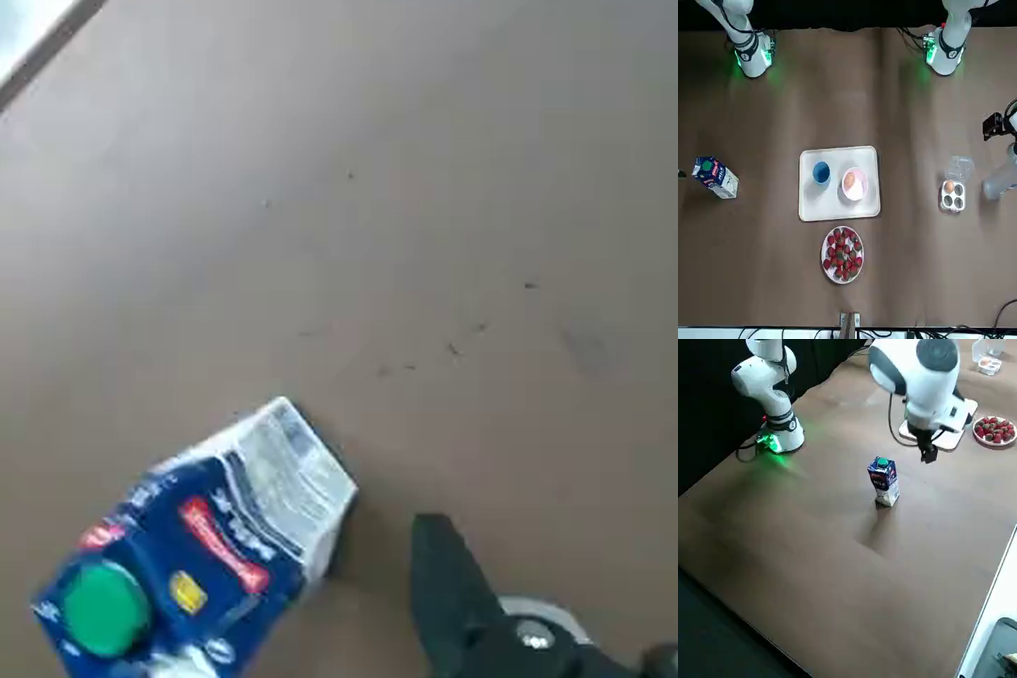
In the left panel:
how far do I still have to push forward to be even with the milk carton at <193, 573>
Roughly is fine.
0.12 m.

